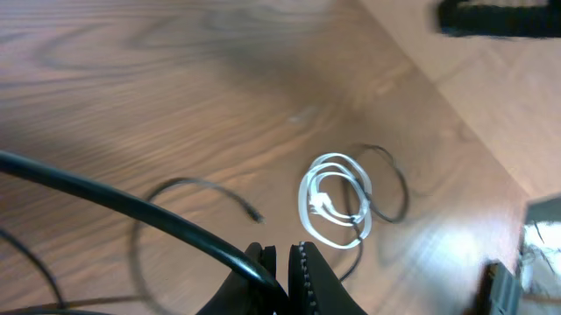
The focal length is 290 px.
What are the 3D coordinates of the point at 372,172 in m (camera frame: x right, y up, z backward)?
(0.159, -0.026, -0.502)

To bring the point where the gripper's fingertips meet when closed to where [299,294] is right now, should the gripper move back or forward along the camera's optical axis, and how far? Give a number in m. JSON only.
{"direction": "back", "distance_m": 0.024}

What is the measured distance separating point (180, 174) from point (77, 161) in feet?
0.34

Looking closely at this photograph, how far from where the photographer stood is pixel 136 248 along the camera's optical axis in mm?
279

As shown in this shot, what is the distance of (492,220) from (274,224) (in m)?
0.54

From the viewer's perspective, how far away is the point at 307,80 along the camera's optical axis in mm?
536

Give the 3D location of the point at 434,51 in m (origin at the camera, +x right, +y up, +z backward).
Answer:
(0.409, 0.289, -0.763)

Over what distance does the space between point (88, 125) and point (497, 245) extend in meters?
0.74

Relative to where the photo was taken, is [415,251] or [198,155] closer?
[198,155]

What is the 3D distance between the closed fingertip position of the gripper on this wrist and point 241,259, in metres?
0.03

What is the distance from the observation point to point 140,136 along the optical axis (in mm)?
334

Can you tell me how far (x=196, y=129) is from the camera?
37.5 centimetres

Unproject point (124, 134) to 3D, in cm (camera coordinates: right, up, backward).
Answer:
(-18.3, 2.7, -32.6)

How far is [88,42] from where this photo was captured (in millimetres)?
358

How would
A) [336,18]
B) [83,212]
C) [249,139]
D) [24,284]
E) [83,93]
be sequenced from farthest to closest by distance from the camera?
[336,18] > [249,139] > [83,93] > [83,212] > [24,284]

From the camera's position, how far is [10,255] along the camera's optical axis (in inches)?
9.25

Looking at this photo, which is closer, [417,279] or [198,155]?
[198,155]

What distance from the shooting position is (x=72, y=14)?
365 millimetres

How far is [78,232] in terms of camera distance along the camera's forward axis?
263 millimetres

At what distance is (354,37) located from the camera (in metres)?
0.71

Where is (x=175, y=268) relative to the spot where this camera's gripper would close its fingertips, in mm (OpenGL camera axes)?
(-108, -79, -193)

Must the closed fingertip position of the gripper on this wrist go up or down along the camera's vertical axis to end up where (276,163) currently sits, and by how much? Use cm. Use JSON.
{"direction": "up", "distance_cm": 2.6}

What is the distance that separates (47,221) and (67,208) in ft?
0.06

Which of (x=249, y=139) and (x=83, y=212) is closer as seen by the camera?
(x=83, y=212)

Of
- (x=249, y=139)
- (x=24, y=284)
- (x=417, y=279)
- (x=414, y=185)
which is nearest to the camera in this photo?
(x=24, y=284)

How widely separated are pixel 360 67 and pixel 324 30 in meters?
0.12

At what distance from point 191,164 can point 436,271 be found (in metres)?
0.42
